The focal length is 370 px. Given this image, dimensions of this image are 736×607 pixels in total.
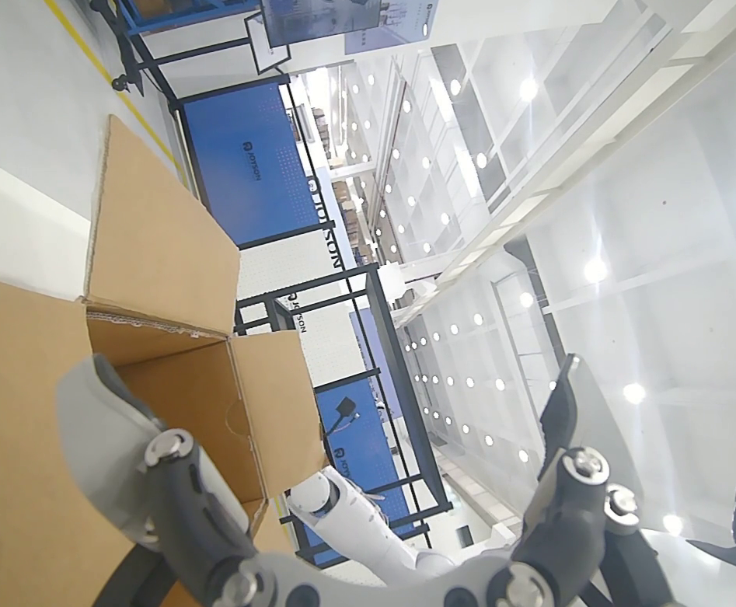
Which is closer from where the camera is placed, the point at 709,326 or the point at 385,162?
the point at 709,326

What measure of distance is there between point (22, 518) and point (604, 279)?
219.77 inches

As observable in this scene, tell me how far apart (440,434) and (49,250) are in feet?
23.11

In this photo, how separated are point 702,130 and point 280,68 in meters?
4.33

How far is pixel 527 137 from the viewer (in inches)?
198.28

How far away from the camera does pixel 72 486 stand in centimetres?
15.8

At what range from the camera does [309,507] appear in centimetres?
67.7

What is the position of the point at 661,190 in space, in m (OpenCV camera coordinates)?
(3.376, -1.320, 4.155)

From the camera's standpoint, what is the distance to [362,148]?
577.2 centimetres

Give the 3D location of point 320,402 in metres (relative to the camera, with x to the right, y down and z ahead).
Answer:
(-0.415, 0.860, 3.202)

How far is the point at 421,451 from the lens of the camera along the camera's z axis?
1156 mm

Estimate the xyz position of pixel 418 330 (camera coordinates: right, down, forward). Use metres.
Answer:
(0.957, 0.519, 7.032)

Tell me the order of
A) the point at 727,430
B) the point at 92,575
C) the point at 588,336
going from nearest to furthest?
the point at 92,575
the point at 727,430
the point at 588,336

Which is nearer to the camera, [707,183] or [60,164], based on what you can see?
[60,164]

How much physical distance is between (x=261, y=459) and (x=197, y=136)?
12.485ft

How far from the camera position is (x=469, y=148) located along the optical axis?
560.7 cm

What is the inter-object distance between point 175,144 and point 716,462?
20.744 ft

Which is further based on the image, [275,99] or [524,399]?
[524,399]

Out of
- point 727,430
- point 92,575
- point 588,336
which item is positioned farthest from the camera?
point 588,336

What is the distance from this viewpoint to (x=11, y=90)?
141.4 cm

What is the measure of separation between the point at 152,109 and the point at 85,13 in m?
0.83

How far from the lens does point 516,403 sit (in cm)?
590.2

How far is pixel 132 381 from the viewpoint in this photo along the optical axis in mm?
487
